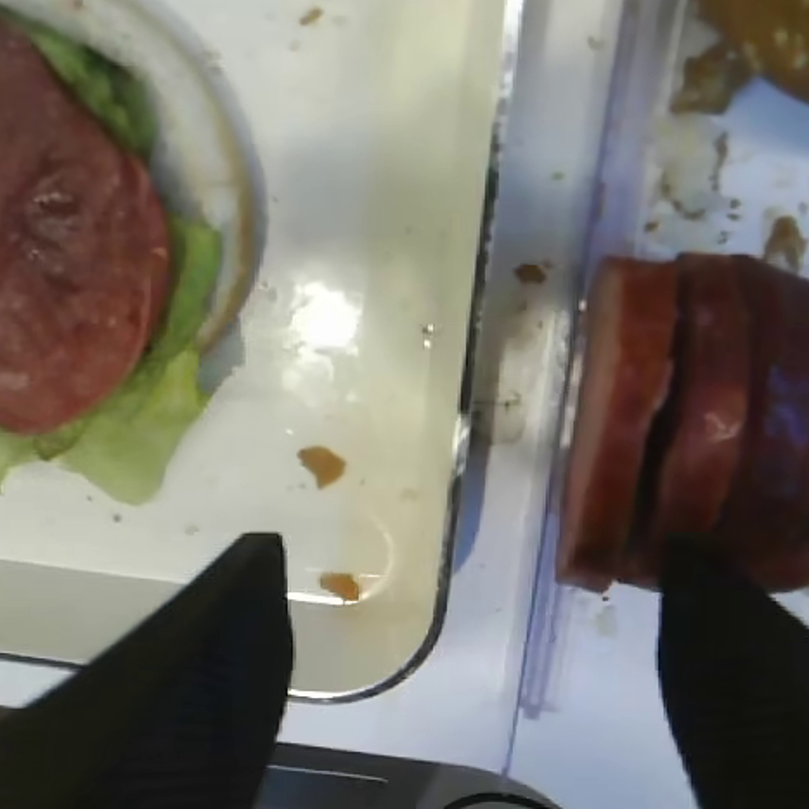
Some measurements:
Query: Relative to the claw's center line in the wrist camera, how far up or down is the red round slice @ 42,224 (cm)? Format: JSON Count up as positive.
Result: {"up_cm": 4.0}
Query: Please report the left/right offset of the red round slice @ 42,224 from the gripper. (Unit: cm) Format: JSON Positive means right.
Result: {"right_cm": -8.1}
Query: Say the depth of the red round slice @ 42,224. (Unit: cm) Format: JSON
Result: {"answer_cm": 16.0}
